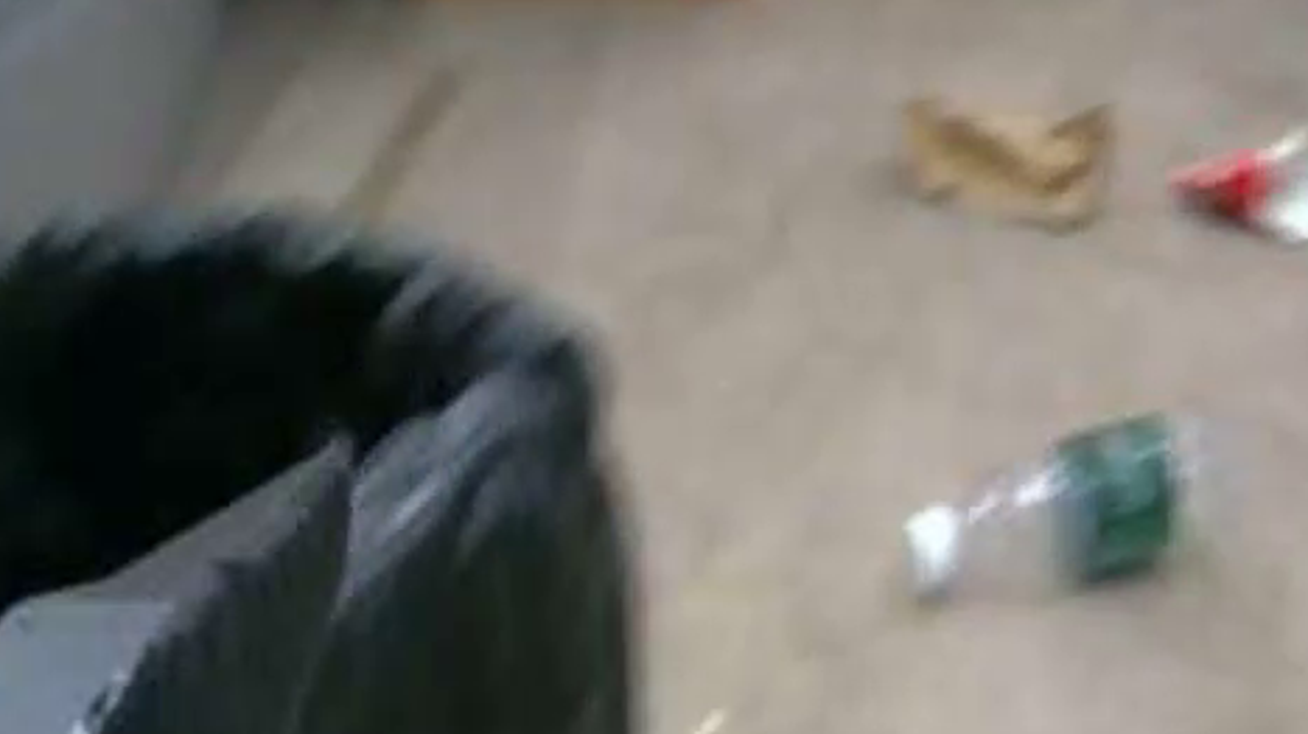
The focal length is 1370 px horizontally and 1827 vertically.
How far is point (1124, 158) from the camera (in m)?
1.225
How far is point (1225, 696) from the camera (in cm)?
71.4
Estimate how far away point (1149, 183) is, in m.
1.184
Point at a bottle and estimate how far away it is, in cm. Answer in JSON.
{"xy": [1099, 505], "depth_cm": 75.4}
